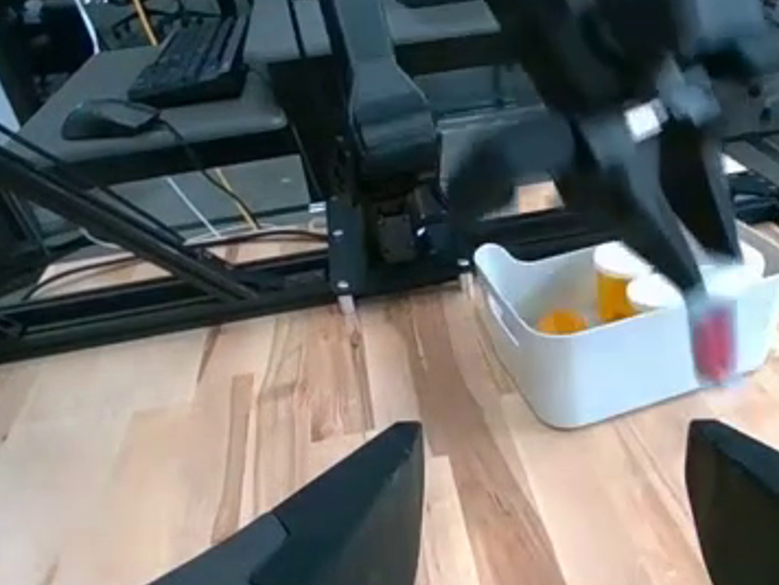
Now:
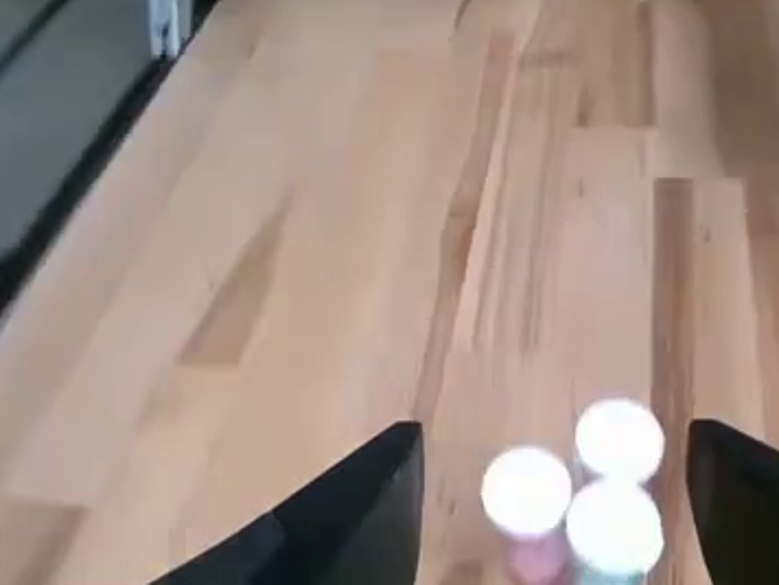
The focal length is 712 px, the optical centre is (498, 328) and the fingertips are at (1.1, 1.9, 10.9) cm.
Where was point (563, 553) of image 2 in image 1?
out of view
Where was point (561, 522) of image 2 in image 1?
out of view
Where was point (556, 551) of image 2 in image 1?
out of view
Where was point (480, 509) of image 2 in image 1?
out of view
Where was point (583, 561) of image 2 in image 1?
out of view
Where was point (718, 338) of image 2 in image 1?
[448, 582]
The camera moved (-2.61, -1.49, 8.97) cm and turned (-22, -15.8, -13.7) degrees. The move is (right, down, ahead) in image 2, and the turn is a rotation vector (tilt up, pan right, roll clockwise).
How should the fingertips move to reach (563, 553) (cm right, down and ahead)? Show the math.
Match in image 1: out of view, so can't triangulate
Estimated depth ≈ 24.3 cm
Right of the camera = (x - centre x) × depth / focal length = (563 - 498) × 24.3 / 712 = 2.2 cm
Down from the camera = (y - centre y) × depth / focal length = (553 - 328) × 24.3 / 712 = 7.7 cm
Offset = (right, down, depth) - fingertips = (2.2, 7.7, 24.3) - (1.1, 1.9, 10.9) = (1.1, 5.8, 13.4) cm
Between the fingers? no
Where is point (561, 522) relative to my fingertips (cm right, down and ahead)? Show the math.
Match in image 1: out of view, so can't triangulate
Estimated depth ≈ 20.5 cm
Right of the camera = (x - centre x) × depth / focal length = (561 - 498) × 20.5 / 712 = 1.8 cm
Down from the camera = (y - centre y) × depth / focal length = (522 - 328) × 20.5 / 712 = 5.6 cm
Offset = (right, down, depth) - fingertips = (1.8, 5.6, 20.5) - (1.1, 1.9, 10.9) = (0.7, 3.7, 9.6) cm
Between the fingers? no
